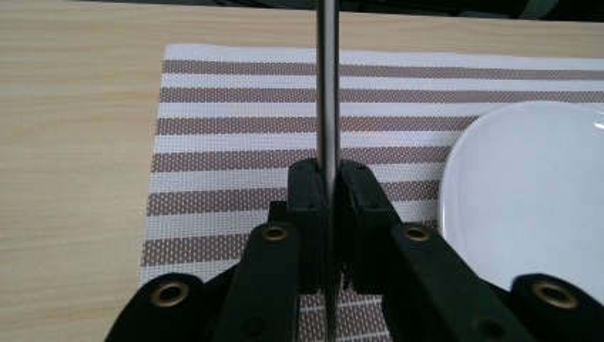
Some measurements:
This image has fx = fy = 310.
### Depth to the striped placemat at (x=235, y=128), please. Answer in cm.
Maybe 17.1 cm.

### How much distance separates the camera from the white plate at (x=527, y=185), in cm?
Estimated at 16.9 cm.

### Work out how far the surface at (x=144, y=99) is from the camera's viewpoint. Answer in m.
That's 0.173 m.

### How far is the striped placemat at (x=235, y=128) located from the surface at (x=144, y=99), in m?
My estimate is 0.055 m.

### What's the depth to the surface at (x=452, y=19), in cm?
Depth: 25.4 cm.

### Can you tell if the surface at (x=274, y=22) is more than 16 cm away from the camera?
Yes

